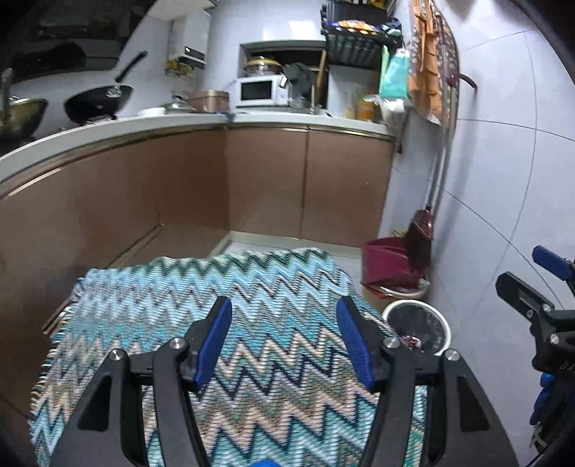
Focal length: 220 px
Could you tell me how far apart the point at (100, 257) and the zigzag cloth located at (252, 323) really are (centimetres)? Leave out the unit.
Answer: 47.5
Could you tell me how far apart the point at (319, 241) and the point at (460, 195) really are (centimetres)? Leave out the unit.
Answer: 84.8
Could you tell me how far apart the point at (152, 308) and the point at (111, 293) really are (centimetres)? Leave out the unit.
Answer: 11.6
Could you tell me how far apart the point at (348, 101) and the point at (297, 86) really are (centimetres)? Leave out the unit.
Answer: 40.5
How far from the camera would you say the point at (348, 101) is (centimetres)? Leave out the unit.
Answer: 130.6
